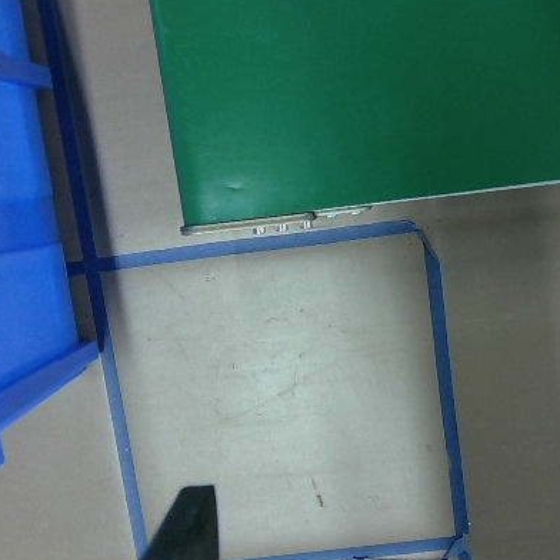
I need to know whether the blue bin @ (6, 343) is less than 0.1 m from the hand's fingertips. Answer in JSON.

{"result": false}

